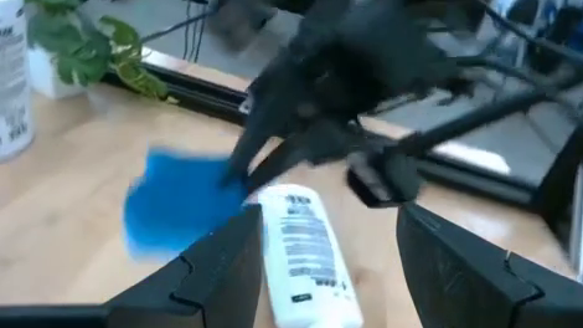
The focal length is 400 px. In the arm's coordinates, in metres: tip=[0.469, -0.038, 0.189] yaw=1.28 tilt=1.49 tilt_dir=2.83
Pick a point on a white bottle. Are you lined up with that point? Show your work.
White bottle: pixel (316, 311)
Going straight down, the gripper lands: below the picture
Error right in the picture ≈ 0.049 m
Error up in the picture ≈ 0.115 m
Picture right, in the arm's axes = (cos(yaw), sin(yaw)) = (cos(1.28), sin(1.28)) = (0.287, 0.958)
Picture up, in the arm's axes = (-sin(yaw), cos(yaw)) = (-0.958, 0.287)
Move = error right × picture right + error up × picture up = 0.049 × (0.287, 0.958) + 0.115 × (-0.958, 0.287) = (-0.096, 0.080) m
New position = tip + move = (0.469, -0.038) + (-0.096, 0.080) = (0.373, 0.042) m
Distance to move = √((-0.096)² + 0.080²) = 0.125 m
Lined up (within 0.02 m)? 0.125 ≥ 0.02, so no
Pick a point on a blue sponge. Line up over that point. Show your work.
Blue sponge: pixel (179, 204)
Going straight down, the gripper lands: below the picture
Error right in the picture ≈ -0.055 m
Error up in the picture ≈ 0.100 m
Picture right, in the arm's axes = (cos(yaw), sin(yaw)) = (cos(1.28), sin(1.28)) = (0.287, 0.958)
Picture up, in the arm's axes = (-sin(yaw), cos(yaw)) = (-0.958, 0.287)
Move = error right × picture right + error up × picture up = -0.055 × (0.287, 0.958) + 0.100 × (-0.958, 0.287) = (-0.112, -0.024) m
New position = tip + move = (0.469, -0.038) + (-0.112, -0.024) = (0.357, -0.062) m
Distance to move = √((-0.112)² + (-0.024)²) = 0.115 m
Lined up already (within 0.02 m)? 0.115 ≥ 0.02, so no
